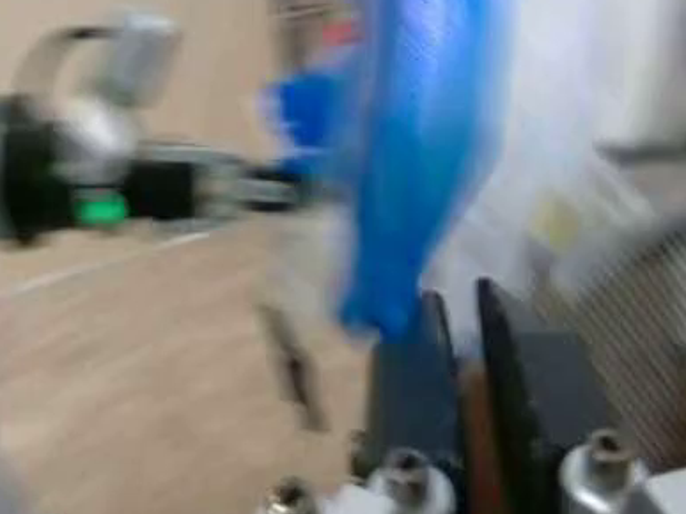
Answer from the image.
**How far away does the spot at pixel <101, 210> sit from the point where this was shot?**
~0.349 meters

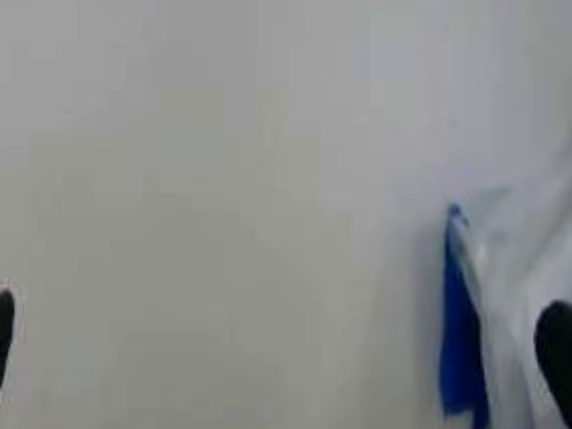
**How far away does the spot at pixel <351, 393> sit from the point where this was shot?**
~0.483 meters

